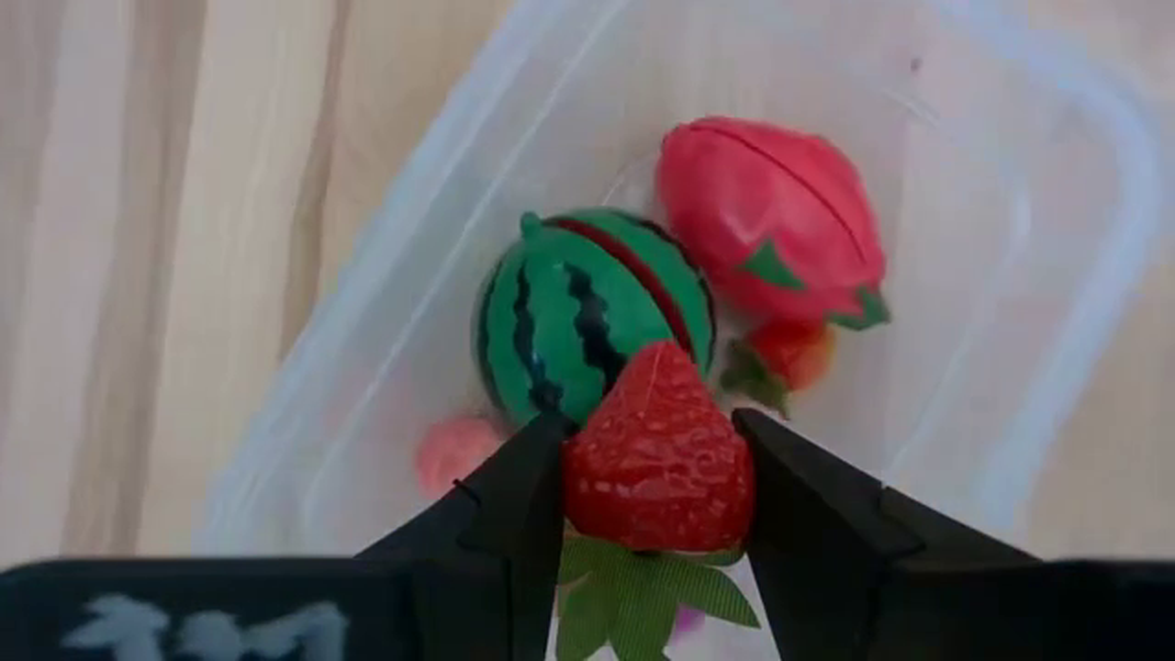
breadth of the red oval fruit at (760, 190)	5.4 centimeters
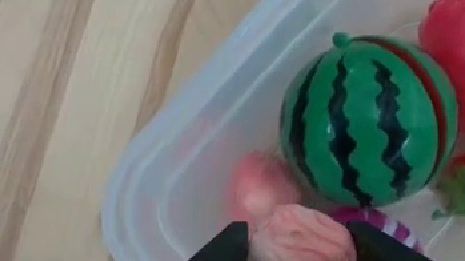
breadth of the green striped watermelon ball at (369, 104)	5.8 centimeters
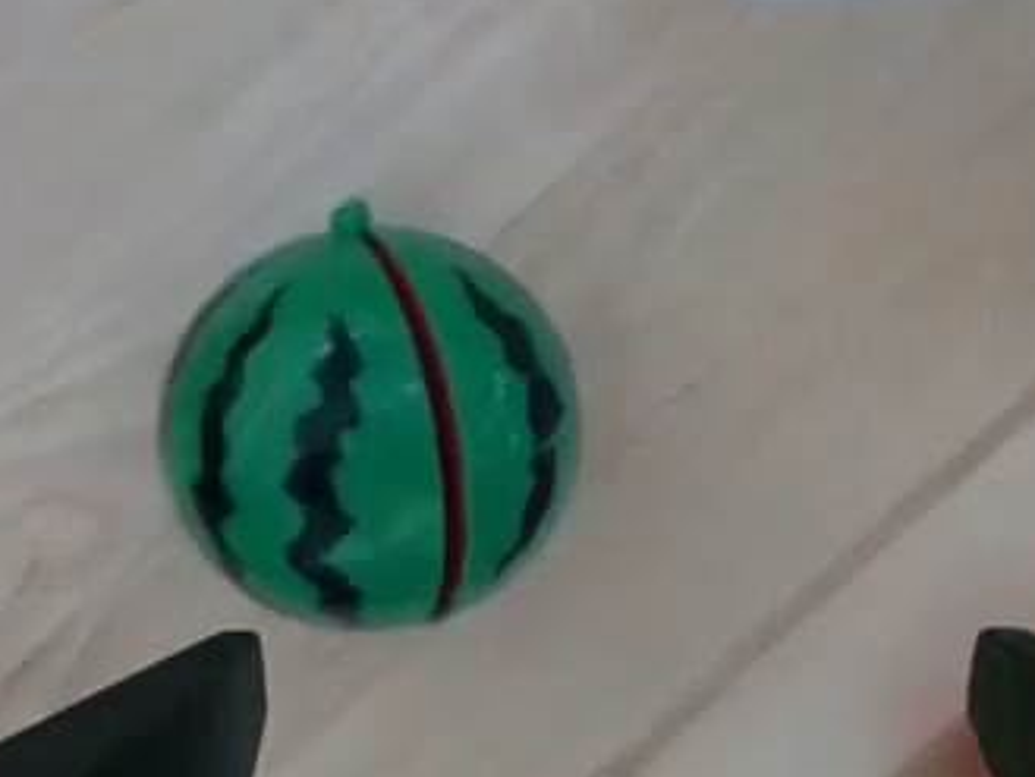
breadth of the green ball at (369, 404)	5.7 centimeters
